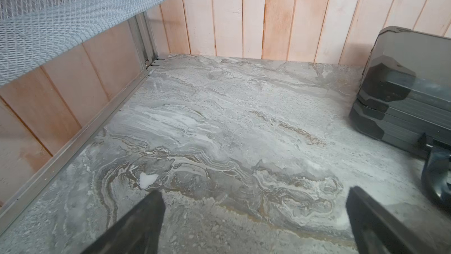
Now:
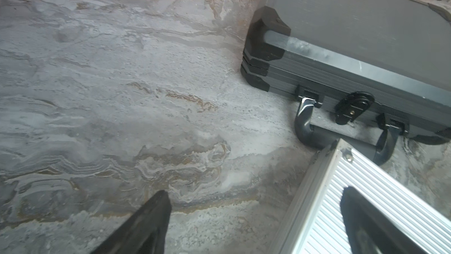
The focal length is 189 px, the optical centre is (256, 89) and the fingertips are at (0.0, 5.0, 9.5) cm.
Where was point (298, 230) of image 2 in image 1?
out of view
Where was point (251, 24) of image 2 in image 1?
[369, 69]
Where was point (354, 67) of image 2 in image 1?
out of view
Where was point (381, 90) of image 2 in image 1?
out of view
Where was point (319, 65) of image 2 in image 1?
out of view
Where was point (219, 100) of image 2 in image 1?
[326, 138]
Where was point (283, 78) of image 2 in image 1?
[404, 124]
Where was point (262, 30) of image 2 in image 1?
[383, 72]
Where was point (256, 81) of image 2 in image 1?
[367, 126]
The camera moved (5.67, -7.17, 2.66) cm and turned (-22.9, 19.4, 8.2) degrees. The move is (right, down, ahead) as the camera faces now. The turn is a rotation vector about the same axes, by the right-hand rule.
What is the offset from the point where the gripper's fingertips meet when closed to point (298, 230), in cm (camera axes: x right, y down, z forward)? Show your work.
Match in image 1: out of view, so can't triangulate
Estimated depth: about 14.9 cm
Right of the camera: about 3.4 cm
Down from the camera: about 10.4 cm
Offset = (right, down, depth) - fingertips = (3.4, 10.4, 14.9) - (0.0, 5.0, 9.5) = (3.4, 5.4, 5.4) cm
Is that point where the fingertips would close? no
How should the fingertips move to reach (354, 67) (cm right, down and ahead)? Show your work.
Match in image 1: out of view, so can't triangulate
Estimated depth: about 21.0 cm
Right of the camera: about 11.0 cm
Down from the camera: about -2.3 cm
Offset = (right, down, depth) - fingertips = (11.0, -2.3, 21.0) - (0.0, 5.0, 9.5) = (11.0, -7.3, 11.5) cm
Is that point where the fingertips would close? no
